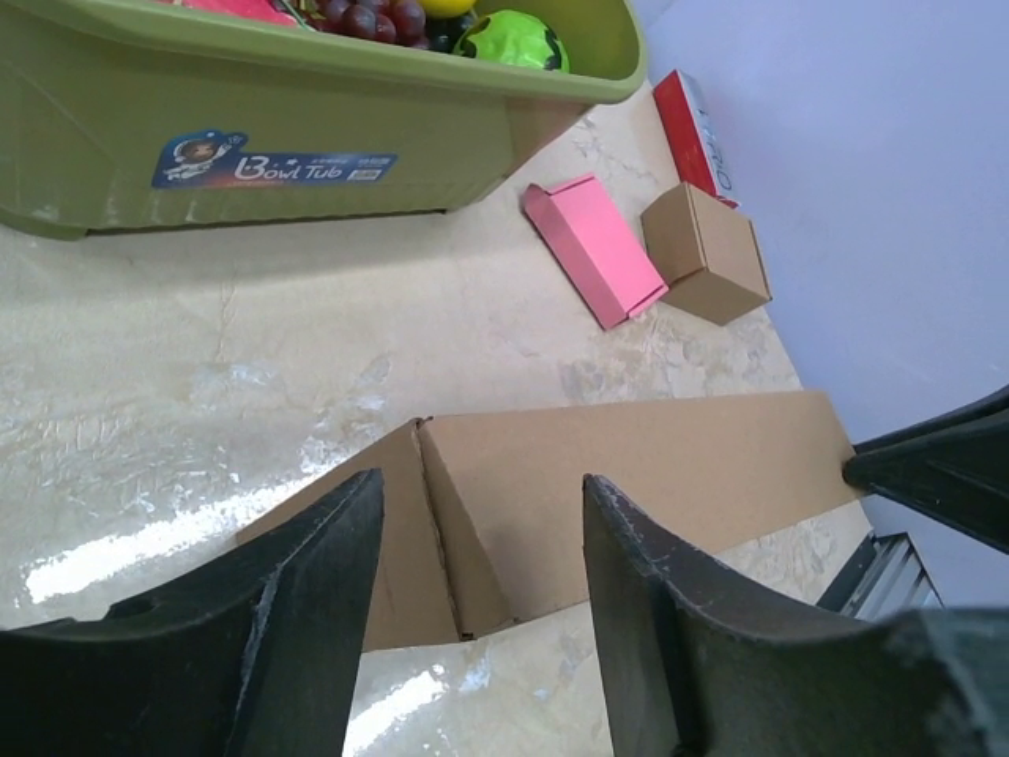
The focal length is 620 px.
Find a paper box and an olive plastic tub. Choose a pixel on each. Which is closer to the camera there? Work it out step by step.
Paper box: at (481, 536), depth ≈ 16.2 cm
Olive plastic tub: at (128, 95), depth ≈ 21.1 cm
Comparison: 16.2 < 21.1
Closer: paper box
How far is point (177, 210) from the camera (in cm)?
29.6
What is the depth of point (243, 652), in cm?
6.9
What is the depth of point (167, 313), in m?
0.316
